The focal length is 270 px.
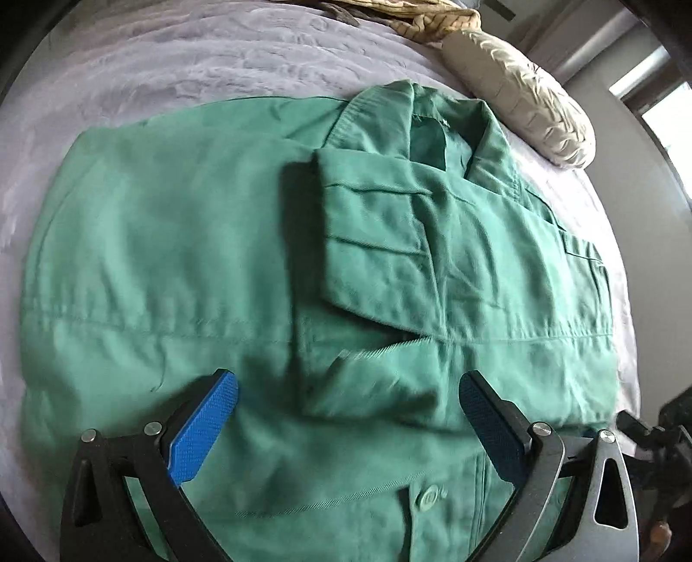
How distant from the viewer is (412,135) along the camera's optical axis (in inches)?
6.43

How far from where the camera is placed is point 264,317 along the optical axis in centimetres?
11.0

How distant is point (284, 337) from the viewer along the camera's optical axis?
110 mm

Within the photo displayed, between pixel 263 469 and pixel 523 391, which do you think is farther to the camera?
pixel 523 391

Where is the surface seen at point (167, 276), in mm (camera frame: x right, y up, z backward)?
(-79, 8, -97)

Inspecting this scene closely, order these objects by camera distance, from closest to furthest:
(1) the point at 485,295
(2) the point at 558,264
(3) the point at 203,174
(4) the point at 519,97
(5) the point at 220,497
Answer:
1. (5) the point at 220,497
2. (3) the point at 203,174
3. (1) the point at 485,295
4. (2) the point at 558,264
5. (4) the point at 519,97

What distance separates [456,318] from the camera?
132 mm

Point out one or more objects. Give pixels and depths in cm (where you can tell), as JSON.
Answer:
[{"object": "large green jacket", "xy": [172, 259], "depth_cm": 9.9}, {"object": "lilac bedspread", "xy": [172, 56]}, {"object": "window", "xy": [666, 103]}, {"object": "cream pillow", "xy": [523, 95]}, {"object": "beige knitted garment", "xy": [414, 17]}]

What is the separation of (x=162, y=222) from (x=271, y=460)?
117mm

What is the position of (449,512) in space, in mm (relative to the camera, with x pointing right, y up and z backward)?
(58, -125, -106)

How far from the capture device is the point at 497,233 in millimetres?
159

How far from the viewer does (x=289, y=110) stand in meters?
0.134

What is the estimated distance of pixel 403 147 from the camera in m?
0.155

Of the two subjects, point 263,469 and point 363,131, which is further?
point 363,131

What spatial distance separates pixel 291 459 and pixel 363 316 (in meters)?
0.072

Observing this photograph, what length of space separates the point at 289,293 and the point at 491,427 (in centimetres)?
9.8

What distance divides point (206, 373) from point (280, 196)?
89mm

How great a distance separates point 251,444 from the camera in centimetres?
9.3
